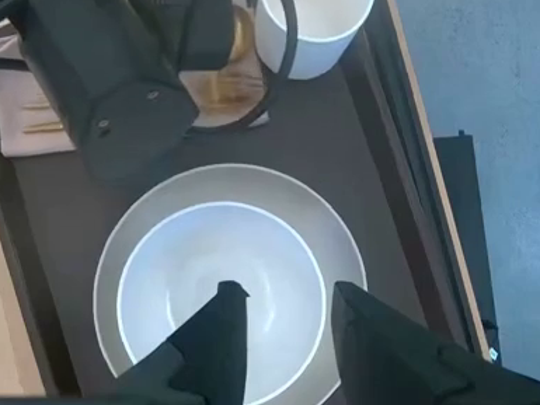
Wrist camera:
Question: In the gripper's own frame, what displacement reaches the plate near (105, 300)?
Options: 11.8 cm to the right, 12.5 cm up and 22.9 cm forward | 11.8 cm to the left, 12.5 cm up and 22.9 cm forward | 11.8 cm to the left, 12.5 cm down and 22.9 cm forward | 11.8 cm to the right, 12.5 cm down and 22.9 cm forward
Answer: 11.8 cm to the left, 12.5 cm down and 22.9 cm forward

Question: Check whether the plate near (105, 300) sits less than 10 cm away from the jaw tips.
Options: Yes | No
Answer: No

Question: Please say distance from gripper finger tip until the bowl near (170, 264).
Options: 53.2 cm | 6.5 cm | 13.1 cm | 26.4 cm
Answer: 26.4 cm

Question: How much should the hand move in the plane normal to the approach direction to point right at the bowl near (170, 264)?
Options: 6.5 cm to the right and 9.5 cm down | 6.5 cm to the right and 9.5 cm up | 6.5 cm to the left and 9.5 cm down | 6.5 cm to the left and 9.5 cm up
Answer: 6.5 cm to the left and 9.5 cm down

